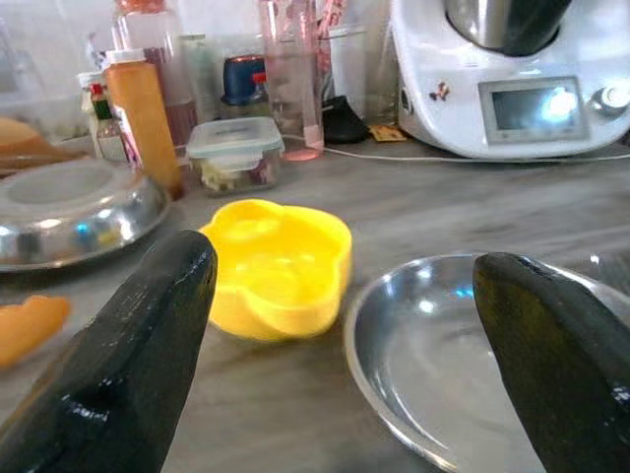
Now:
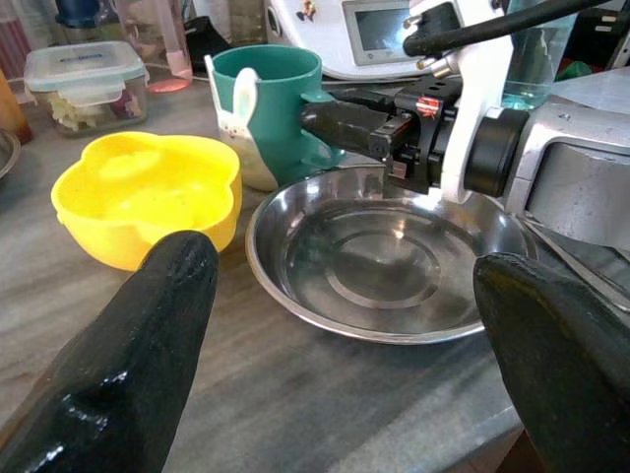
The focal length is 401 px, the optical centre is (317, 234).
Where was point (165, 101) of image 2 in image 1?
[296, 170]
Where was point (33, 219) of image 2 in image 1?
hidden
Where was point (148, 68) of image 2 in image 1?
[285, 140]
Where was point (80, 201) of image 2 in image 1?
hidden
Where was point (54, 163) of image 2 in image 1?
[194, 219]
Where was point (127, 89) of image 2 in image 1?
[264, 158]
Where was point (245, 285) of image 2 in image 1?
[339, 368]
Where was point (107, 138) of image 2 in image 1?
[237, 203]
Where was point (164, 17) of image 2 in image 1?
[306, 96]
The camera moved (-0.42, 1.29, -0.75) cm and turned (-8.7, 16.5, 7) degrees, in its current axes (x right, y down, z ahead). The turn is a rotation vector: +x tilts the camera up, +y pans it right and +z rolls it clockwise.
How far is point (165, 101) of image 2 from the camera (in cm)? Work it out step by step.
Match in image 1: (296, 170)
Lens distortion: small
Without the rotation = (296, 170) rotated by (8.7, -16.5, -7) degrees = (159, 110)
Parallax in y = 110 - 101 = 9 px, too small to triangulate
Depth ~ 49.3 cm
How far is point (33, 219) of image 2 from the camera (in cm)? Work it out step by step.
Match in image 1: hidden, so can't triangulate
Depth ~ 29.4 cm
